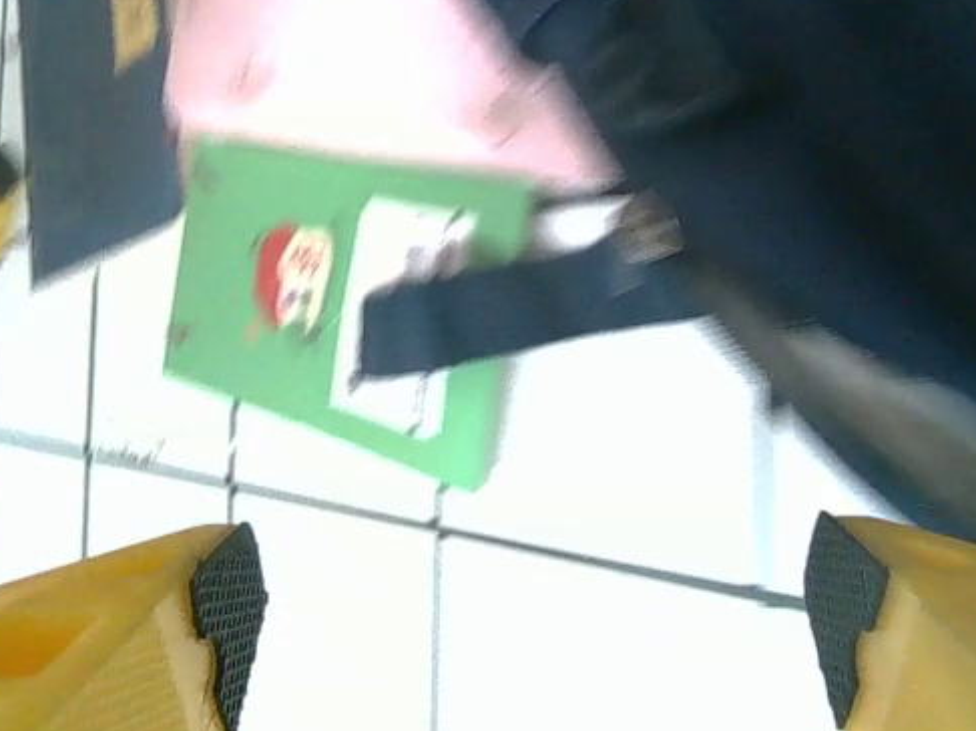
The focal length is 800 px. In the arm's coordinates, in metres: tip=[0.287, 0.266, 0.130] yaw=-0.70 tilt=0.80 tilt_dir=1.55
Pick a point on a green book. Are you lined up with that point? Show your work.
Green book: pixel (326, 302)
Going straight down, the gripper lands at: (797, 461)
Error right in the picture ≈ -0.140 m
Error up in the picture ≈ 0.047 m
Picture right, in the arm's axes = (cos(yaw), sin(yaw)) = (cos(-0.70), sin(-0.70)) = (0.765, -0.644)
Picture up, in the arm's axes = (-sin(yaw), cos(yaw)) = (0.644, 0.765)
Move = error right × picture right + error up × picture up = -0.140 × (0.765, -0.644) + 0.047 × (0.644, 0.765) = (-0.077, 0.126) m
New position = tip + move = (0.287, 0.266) + (-0.077, 0.126) = (0.210, 0.392) m
Length of the move = √((-0.077)² + 0.126²) = 0.148 m
Lined up (within 0.02 m)? 0.148 ≥ 0.02, so no
